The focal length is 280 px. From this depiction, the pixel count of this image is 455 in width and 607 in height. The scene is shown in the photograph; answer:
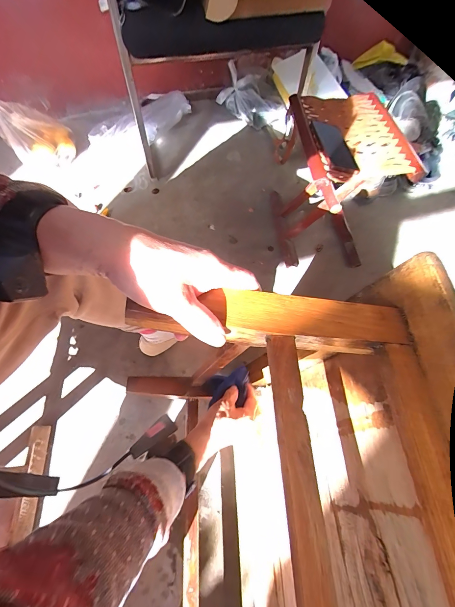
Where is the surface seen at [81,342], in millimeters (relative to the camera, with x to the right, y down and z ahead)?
(-380, 101, 721)

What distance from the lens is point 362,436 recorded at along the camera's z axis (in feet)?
1.10

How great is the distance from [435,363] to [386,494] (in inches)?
6.05

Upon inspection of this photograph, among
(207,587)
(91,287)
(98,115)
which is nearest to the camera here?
(91,287)

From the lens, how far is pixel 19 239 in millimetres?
214

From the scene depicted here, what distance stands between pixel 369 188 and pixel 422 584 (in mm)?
978

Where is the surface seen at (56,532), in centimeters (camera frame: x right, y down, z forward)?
(-15.2, 20.3, 24.5)

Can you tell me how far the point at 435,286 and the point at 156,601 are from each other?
691 mm

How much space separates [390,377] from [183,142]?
120.0 centimetres

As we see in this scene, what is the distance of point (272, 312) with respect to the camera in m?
0.25

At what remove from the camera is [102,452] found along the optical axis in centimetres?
59.5

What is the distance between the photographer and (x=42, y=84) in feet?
3.59

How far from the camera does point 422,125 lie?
0.89 m

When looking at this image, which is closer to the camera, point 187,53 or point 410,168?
point 410,168

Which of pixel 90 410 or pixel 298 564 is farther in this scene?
pixel 90 410

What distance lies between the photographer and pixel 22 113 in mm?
940

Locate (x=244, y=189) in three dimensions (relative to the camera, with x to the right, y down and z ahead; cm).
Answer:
(6.5, -42.5, 103.1)

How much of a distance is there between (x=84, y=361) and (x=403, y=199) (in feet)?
3.78

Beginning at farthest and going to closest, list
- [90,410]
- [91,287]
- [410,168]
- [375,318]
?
[90,410] → [410,168] → [91,287] → [375,318]

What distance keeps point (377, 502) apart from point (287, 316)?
0.790 feet

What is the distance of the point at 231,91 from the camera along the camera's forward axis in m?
1.12

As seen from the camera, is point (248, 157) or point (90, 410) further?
point (248, 157)

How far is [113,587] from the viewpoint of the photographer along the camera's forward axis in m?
0.23
